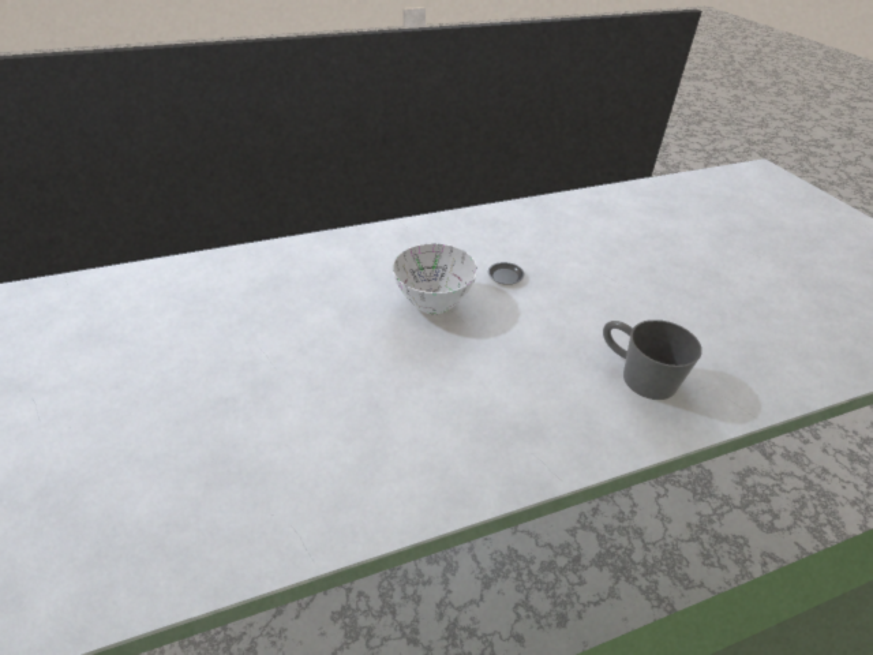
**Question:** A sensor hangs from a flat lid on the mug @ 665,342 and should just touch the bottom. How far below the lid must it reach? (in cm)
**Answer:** ~6 cm

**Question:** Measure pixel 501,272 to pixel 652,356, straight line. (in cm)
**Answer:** ~25 cm

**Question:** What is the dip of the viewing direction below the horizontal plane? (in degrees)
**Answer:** ~42°

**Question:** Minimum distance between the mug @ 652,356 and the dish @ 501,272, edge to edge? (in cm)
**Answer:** ~15 cm

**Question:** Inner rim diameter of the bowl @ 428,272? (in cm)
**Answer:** ~11 cm

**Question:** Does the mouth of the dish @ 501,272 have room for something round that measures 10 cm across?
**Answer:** nope

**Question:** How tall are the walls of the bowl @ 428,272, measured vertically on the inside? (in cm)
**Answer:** ~6 cm

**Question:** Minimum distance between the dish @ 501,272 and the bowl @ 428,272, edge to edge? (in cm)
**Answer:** ~5 cm

